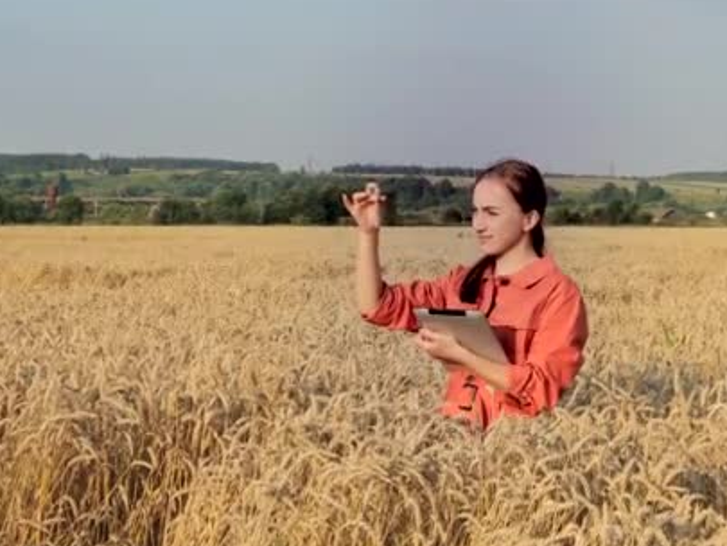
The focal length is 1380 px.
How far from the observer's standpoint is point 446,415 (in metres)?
4.86

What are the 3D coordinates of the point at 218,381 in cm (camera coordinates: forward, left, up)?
(601, 63, -47)

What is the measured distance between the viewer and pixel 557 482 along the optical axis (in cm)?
404

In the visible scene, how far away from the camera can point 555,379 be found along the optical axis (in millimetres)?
4374

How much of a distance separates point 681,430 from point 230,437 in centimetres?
165

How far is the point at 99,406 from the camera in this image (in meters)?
5.46

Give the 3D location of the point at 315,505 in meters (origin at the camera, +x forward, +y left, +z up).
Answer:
(4.08, 0.14, -0.69)

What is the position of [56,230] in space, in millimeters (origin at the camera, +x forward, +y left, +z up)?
(55609, 12312, 1693)

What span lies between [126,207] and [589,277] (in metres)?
47.9

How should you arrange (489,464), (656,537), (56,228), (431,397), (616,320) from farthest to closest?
1. (56,228)
2. (616,320)
3. (431,397)
4. (489,464)
5. (656,537)

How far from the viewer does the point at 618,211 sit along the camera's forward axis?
60.3 metres

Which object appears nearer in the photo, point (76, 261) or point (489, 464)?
point (489, 464)

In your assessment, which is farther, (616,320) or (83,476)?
(616,320)

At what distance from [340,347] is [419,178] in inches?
147

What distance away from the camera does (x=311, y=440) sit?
15.8ft

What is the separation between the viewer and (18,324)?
967cm

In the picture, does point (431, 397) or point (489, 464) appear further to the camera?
point (431, 397)

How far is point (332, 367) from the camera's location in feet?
22.3

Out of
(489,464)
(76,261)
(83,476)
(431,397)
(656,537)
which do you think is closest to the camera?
(656,537)

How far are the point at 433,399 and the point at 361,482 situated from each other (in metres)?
2.12

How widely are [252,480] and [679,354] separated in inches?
228

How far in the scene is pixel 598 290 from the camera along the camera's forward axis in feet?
69.4

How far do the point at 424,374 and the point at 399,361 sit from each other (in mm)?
559
